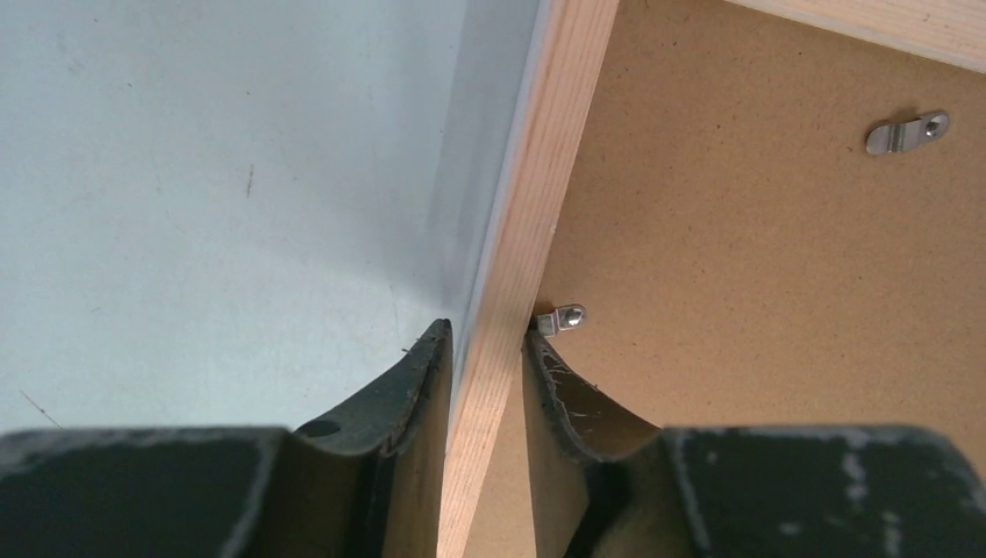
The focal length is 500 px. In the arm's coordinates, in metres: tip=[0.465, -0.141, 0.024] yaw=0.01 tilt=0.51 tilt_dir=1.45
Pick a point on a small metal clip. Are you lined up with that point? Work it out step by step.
Small metal clip: at (894, 138)
Spot straight below the gripper: (490, 340)
Offset right in the image ≈ 0.115 m
Offset up in the image ≈ 0.056 m
Image right, in the arm's axes = (cos(yaw), sin(yaw)) = (cos(0.01), sin(0.01)) = (1.000, 0.010)
Image up, in the arm's axes = (-sin(yaw), cos(yaw)) = (-0.010, 1.000)
Move = offset right * image right + offset up * image up = 0.115 * (1.000, 0.010) + 0.056 * (-0.010, 1.000) = (0.114, 0.057) m
New position = tip + move = (0.465, -0.141) + (0.114, 0.057) = (0.579, -0.084) m
Length of the move = sqrt(0.114^2 + 0.057^2) = 0.127 m
Lined up (within 0.02 m)? 0.127 >= 0.02, so no
